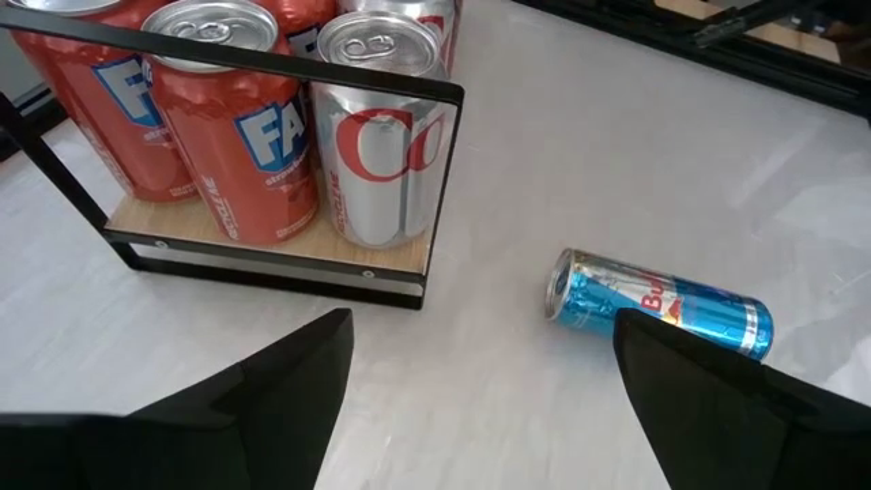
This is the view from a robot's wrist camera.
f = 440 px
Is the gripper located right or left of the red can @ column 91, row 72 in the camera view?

right

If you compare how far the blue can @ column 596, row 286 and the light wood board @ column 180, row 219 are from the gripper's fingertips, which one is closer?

blue can

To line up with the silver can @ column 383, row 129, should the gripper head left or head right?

left

